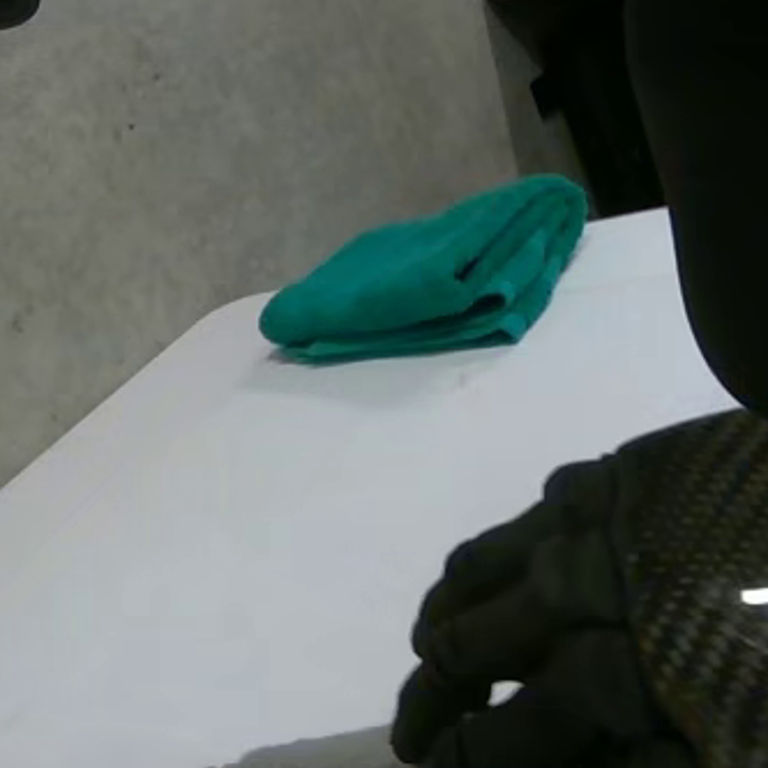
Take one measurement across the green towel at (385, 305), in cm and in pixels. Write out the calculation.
Physical size ≈ 24.2 cm
Edge pixels: (272, 345), (579, 239)
Size in pixels = √((579 - 272)² + (345 - 239)²) = 325 px
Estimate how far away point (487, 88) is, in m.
1.62
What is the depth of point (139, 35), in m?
0.95
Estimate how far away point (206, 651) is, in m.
0.42
